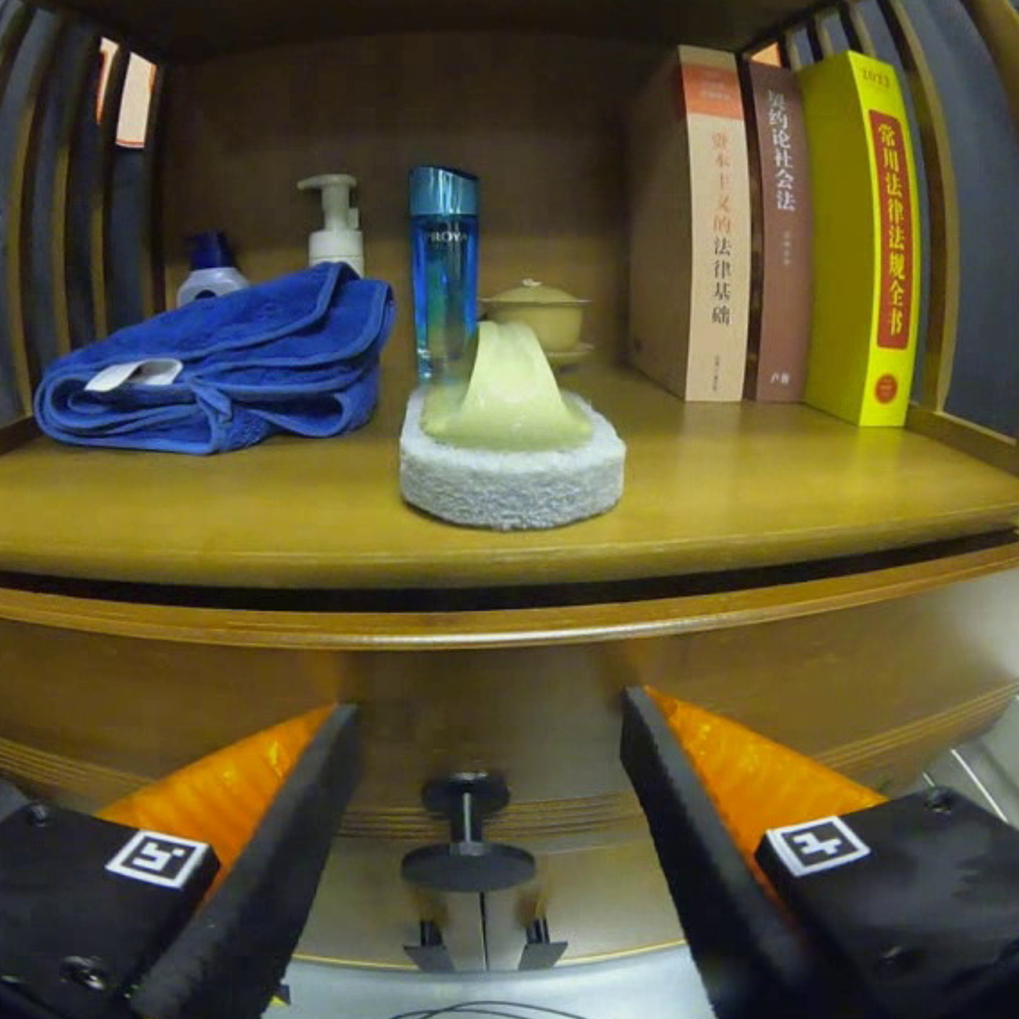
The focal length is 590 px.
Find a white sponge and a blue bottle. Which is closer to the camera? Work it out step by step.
White sponge: at (498, 491), depth ≈ 18.2 cm
Blue bottle: at (441, 189), depth ≈ 40.3 cm
Depths: 18.2 < 40.3
Closer: white sponge
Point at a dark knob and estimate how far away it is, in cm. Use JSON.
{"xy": [482, 788], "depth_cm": 13.7}
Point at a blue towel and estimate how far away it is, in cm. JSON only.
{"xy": [274, 347], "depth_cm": 28.1}
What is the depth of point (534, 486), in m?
0.18
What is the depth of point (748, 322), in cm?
35.2
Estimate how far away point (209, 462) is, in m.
0.26
